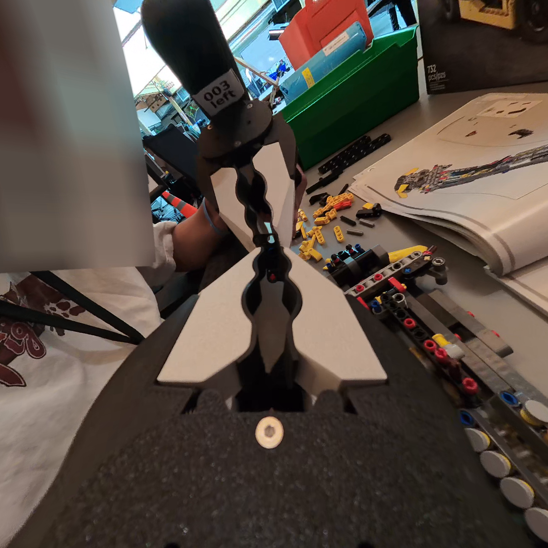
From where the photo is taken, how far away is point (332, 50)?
0.948 metres

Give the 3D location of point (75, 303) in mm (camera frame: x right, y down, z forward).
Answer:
(-234, 35, 271)

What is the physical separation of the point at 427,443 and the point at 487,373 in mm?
111

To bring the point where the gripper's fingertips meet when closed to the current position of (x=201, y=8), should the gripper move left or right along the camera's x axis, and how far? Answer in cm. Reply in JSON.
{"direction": "left", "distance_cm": 4.3}

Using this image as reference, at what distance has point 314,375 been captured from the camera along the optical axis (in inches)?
2.64

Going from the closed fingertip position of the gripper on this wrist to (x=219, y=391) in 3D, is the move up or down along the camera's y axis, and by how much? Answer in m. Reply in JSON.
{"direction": "down", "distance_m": 0.049}

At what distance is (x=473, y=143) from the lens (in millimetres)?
264

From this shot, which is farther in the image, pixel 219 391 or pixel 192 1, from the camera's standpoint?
pixel 192 1

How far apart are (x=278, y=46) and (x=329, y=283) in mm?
6567

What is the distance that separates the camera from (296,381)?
0.075 metres

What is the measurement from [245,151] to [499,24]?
0.354 meters

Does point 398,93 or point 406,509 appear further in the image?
point 398,93

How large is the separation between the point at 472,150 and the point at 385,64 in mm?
247

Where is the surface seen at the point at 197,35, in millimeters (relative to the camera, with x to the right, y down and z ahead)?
(-50, -156, 151)

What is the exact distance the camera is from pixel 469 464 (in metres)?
0.048

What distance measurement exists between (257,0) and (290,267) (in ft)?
22.946

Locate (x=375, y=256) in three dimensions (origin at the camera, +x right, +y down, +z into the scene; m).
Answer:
(0.088, -0.015, 0.199)

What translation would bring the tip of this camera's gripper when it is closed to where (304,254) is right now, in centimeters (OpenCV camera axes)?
(3.9, -0.9, 13.7)

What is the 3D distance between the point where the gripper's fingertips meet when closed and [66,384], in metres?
0.259

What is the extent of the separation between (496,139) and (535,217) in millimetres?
171

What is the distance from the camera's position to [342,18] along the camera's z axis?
3.306 feet

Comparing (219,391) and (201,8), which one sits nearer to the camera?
(219,391)

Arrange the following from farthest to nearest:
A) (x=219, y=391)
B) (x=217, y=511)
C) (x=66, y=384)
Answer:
(x=66, y=384) → (x=219, y=391) → (x=217, y=511)

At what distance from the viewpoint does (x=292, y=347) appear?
7.3 cm

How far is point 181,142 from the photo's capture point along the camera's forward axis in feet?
4.647

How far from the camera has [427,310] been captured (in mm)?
160

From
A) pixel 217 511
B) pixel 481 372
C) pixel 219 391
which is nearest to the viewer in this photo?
pixel 217 511
